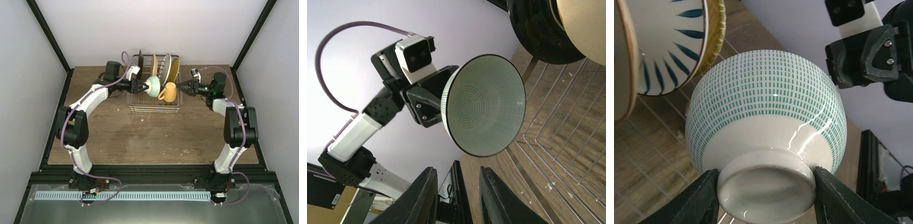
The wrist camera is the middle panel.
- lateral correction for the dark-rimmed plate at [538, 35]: 12 cm to the right.
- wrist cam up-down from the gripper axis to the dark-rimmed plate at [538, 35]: 6 cm up.
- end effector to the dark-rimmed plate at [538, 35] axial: 22 cm.
